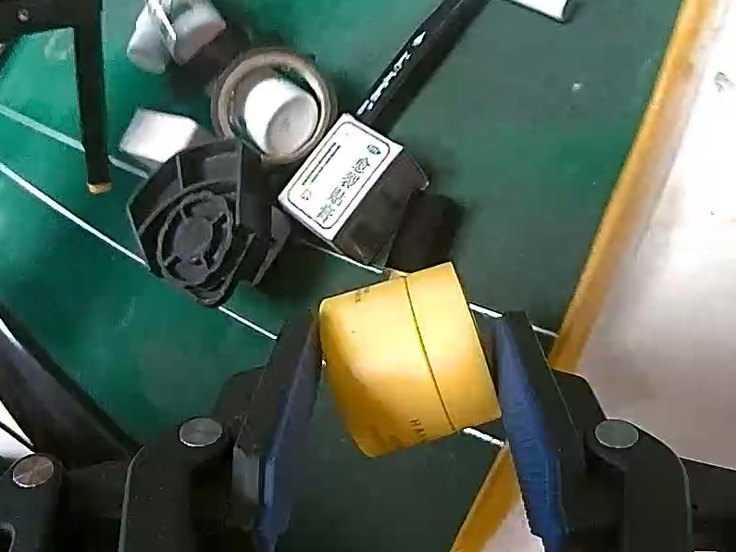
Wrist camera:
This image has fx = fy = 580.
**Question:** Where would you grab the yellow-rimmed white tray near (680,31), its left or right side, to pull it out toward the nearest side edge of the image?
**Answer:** right

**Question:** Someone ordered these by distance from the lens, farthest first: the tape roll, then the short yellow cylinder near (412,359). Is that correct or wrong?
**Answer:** correct

